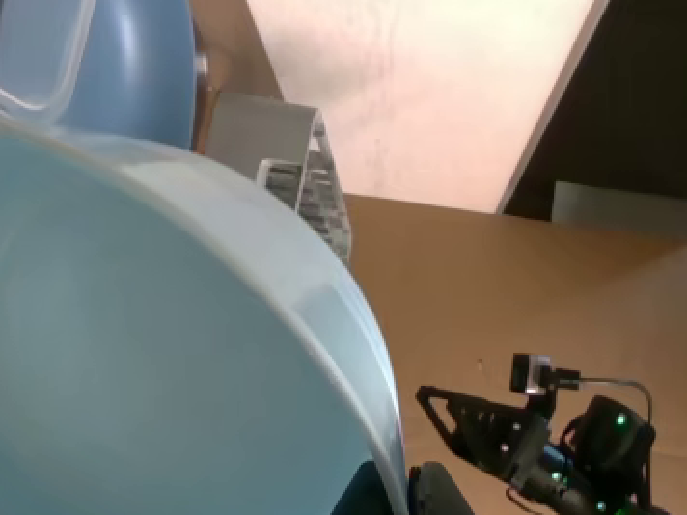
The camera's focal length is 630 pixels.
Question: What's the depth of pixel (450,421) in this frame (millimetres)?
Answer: 645 millimetres

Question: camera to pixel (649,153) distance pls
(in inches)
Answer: 65.9 inches

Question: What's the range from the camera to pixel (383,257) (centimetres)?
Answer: 122.3 centimetres

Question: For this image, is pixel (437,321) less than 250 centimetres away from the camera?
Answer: Yes

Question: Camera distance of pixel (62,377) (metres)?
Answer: 0.135 metres

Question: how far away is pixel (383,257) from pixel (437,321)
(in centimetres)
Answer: 16.2 centimetres

